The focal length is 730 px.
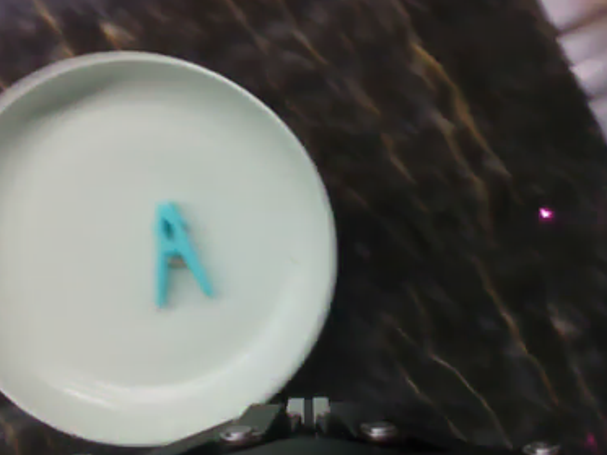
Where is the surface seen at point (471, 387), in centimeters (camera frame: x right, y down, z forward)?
(9.6, 9.2, 42.3)

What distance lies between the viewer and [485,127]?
0.409 metres

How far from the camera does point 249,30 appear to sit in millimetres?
396

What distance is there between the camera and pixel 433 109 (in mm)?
406

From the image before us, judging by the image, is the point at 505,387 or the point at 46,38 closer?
the point at 46,38

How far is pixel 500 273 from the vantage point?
1.370 feet

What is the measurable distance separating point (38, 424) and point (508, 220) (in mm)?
285

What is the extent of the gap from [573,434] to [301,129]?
0.237 meters

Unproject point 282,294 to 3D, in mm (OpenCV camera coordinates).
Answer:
(-12, 37, 404)

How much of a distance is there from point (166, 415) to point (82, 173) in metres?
0.137

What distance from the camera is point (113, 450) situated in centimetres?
41.5

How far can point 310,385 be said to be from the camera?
41.8 cm

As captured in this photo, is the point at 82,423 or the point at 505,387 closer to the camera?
the point at 82,423

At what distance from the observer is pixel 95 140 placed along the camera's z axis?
393 millimetres

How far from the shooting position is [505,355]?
1.386ft

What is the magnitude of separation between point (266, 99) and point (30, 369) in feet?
0.626

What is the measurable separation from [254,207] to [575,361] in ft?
0.675

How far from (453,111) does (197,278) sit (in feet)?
0.552

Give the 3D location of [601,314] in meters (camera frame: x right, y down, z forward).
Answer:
(0.172, 0.050, 0.423)

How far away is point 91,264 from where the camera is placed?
1.315ft
